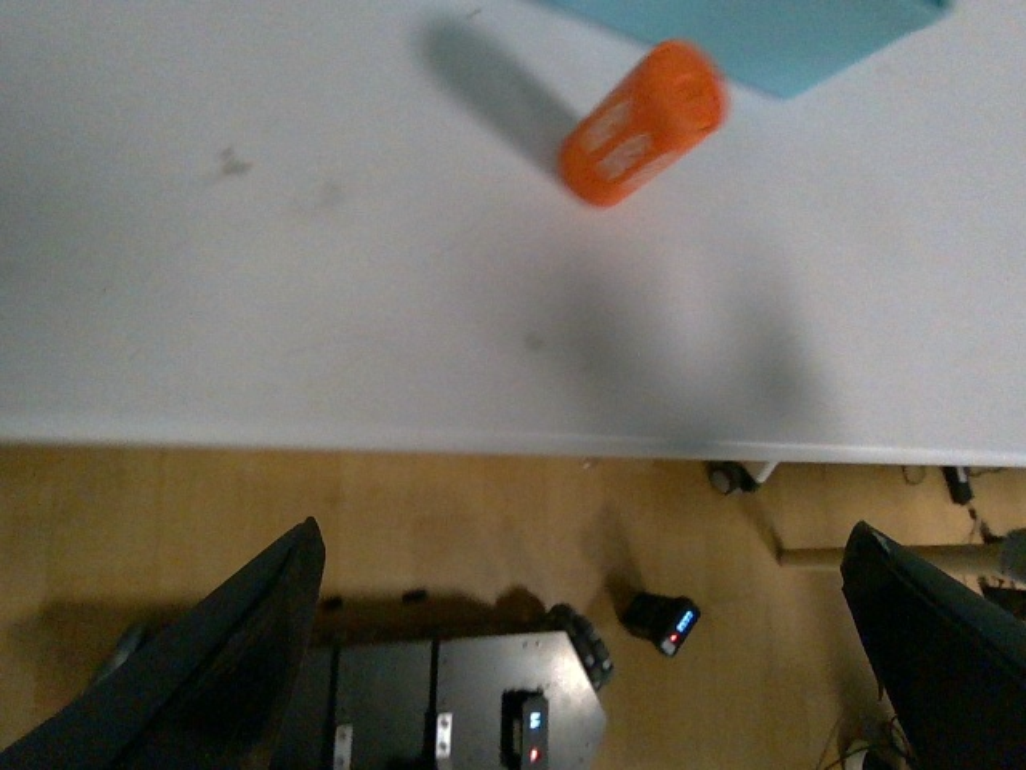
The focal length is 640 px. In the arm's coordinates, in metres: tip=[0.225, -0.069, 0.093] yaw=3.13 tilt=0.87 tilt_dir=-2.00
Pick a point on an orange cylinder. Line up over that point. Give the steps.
Orange cylinder: at (642, 121)
Spot straight below the gripper: (333, 544)
Error right in the picture: about 0.100 m
Error up in the picture: about 0.179 m
Picture right, in the arm's axes = (cos(yaw), sin(yaw)) = (cos(3.13), sin(3.13)) = (-1.000, 0.012)
Picture up, in the arm's axes = (-sin(yaw), cos(yaw)) = (-0.012, -1.000)
Move = error right * picture right + error up * picture up = 0.100 * (-1.000, 0.012) + 0.179 * (-0.012, -1.000) = (-0.102, -0.178) m
Goal = tip + move = (0.225, -0.069) + (-0.102, -0.178) = (0.123, -0.247) m
Distance to move = sqrt((-0.102)^2 + (-0.178)^2) = 0.205 m
Already lined up (within 0.02 m)? 0.205 >= 0.02, so no
